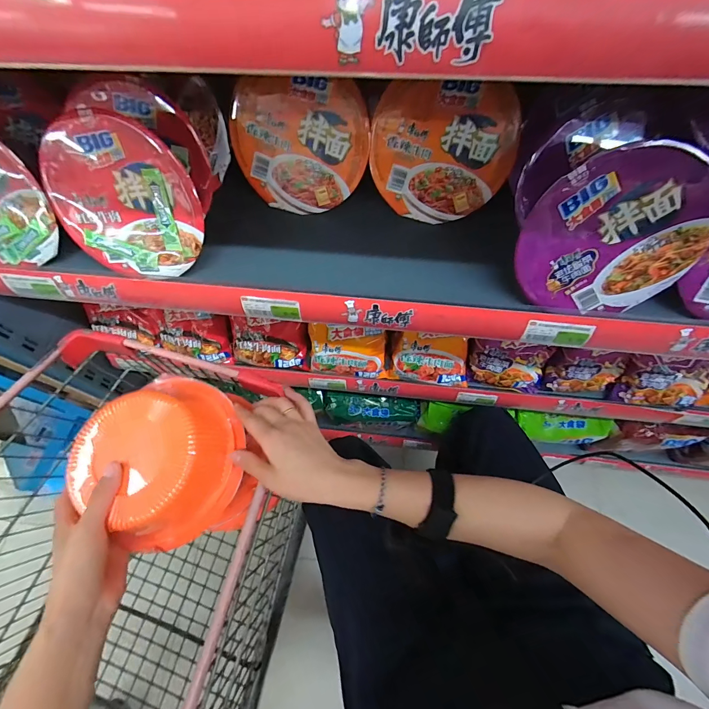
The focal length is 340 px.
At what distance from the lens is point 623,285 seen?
39.2 cm

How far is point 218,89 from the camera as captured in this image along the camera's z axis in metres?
0.428

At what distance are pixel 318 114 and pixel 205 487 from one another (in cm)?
45.9

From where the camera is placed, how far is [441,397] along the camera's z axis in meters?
0.719

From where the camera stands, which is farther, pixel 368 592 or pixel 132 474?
pixel 368 592

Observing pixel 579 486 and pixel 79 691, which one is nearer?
pixel 79 691

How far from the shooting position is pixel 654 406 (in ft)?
2.107

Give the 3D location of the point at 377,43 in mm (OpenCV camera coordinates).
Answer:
(13, -175, 194)

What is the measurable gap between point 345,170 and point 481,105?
0.180 meters

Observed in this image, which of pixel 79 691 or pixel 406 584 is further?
pixel 406 584

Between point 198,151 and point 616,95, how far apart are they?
46.1cm

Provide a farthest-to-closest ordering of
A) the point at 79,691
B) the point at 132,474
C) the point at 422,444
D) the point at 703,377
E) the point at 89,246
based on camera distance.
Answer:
1. the point at 422,444
2. the point at 703,377
3. the point at 89,246
4. the point at 132,474
5. the point at 79,691

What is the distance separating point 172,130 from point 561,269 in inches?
19.06

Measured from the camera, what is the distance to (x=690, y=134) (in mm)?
338

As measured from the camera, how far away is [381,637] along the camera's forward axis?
433mm

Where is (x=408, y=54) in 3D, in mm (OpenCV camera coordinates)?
(31, -171, 196)

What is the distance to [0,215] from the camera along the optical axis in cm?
42.9

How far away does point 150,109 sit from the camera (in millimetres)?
398

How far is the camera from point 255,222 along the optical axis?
51.9 centimetres

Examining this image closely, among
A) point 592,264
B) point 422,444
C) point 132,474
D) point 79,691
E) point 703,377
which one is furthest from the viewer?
point 422,444

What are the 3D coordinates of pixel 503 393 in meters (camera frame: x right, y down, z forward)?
(0.292, 0.078, 0.679)

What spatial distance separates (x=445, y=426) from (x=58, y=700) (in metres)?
0.730

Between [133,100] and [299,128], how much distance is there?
0.618ft
